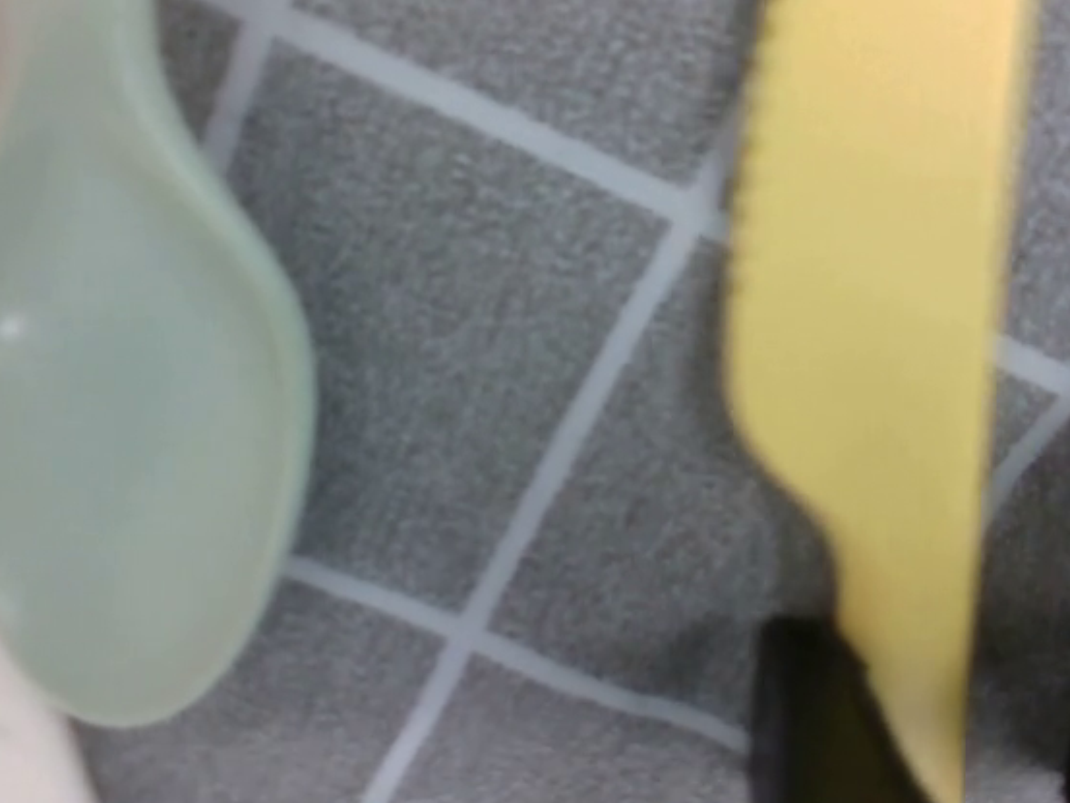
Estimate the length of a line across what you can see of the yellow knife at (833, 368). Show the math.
Physical size ≈ 2.3 cm
Opposite edges: (723, 358), (993, 383)
Size in pixels = √((993 − 723)² + (383 − 358)²) = 271 px
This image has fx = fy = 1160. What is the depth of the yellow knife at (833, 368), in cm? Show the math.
Distance = focal length × physical size / size in pixels = 1160 × 2.3 / 271 = 9.8 cm
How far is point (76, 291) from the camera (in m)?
0.102
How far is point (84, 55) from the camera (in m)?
0.094
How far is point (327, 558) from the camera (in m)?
0.119
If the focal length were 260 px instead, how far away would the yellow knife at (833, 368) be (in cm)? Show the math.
Distance = focal length × physical size / size in pixels = 260 × 2.3 / 271 = 2.2 cm
